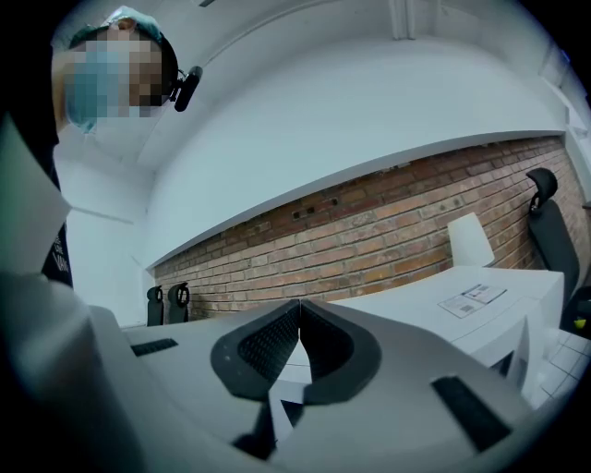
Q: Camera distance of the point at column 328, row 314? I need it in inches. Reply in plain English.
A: The point at column 328, row 314 is at a depth of 3.2 in.
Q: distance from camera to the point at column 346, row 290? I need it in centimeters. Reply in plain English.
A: The point at column 346, row 290 appears at a camera distance of 53.9 cm.
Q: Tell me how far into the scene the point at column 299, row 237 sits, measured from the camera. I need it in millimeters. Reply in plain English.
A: In this image, the depth of the point at column 299, row 237 is roughly 661 mm.
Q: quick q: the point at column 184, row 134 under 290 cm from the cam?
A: yes
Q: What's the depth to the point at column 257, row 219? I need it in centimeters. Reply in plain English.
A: From the lens, the point at column 257, row 219 is about 77.9 cm away.
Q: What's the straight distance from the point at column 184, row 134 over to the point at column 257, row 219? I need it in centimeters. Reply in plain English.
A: The straight-line distance between the point at column 184, row 134 and the point at column 257, row 219 is 185.1 cm.
